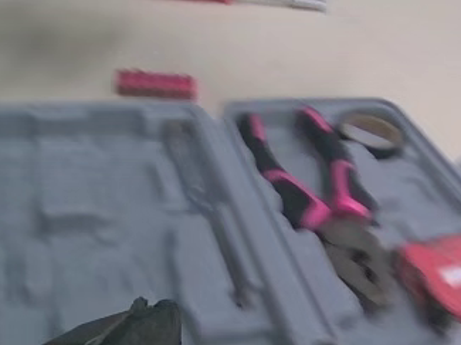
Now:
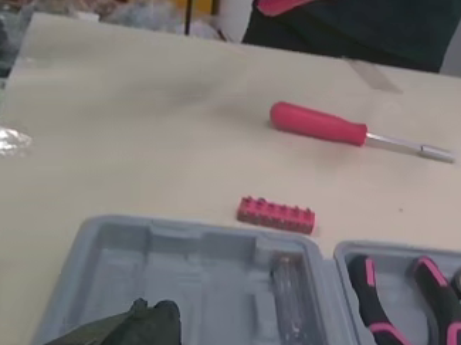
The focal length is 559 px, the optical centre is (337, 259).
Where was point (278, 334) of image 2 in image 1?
[184, 195]
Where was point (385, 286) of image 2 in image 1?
[274, 138]
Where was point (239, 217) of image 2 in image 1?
[120, 92]
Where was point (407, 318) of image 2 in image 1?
[299, 164]
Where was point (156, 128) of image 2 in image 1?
[1, 5]
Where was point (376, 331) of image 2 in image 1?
[273, 180]
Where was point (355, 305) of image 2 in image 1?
[250, 160]
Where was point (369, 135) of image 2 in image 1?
out of view
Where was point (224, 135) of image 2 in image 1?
[80, 6]
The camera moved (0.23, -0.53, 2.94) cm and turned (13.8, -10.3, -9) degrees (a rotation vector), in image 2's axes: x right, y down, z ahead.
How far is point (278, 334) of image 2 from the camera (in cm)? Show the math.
Same point in image 1: (184, 195)
Lens distortion: small
Corrected for the turn = (184, 195) rotated by (-13.8, 10.3, 9) degrees = (289, 315)
Parallax in y = 315 − 334 = -19 px
Pixels from centre = 315 − 259 = 56 px
Depth = (focal length × move down − pixels from centre × move ahead) / parallax = (559 × (-0.53) − 56 × 2.94) / (-19) = (-296.27 − 164.64) / (-19) = -460.91 / (-19) = 24.3 cm
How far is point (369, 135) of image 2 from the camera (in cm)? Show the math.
Same point in image 1: out of view, so can't triangulate
Depth ≈ 51.3 cm
